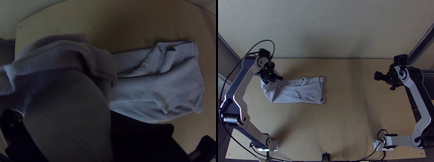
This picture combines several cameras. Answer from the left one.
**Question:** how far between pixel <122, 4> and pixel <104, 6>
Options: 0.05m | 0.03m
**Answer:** 0.05m

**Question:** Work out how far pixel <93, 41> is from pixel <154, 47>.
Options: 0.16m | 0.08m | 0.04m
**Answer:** 0.16m

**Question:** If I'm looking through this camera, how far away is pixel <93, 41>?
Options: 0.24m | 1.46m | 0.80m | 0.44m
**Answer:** 0.24m

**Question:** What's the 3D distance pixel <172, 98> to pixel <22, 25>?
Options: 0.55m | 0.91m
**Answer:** 0.55m

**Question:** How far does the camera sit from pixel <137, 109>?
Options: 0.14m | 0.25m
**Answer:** 0.25m

